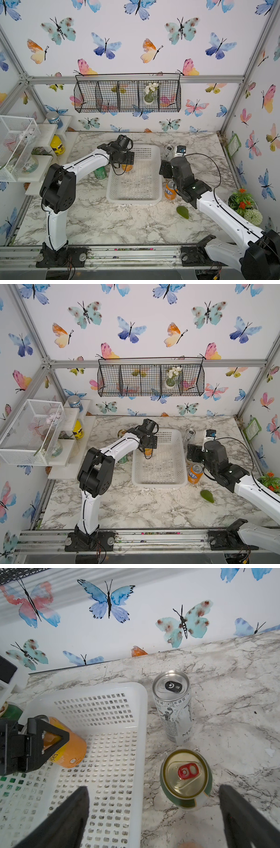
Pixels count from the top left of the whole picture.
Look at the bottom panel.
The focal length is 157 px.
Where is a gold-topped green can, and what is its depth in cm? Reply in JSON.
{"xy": [185, 779], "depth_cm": 18.3}
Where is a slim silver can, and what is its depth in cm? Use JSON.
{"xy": [174, 718], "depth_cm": 23.6}
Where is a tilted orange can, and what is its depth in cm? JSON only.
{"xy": [70, 752], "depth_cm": 29.9}
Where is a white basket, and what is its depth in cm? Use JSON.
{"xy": [141, 723], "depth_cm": 24.5}
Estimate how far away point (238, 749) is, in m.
0.294
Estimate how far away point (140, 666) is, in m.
0.474
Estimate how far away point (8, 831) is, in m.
0.250
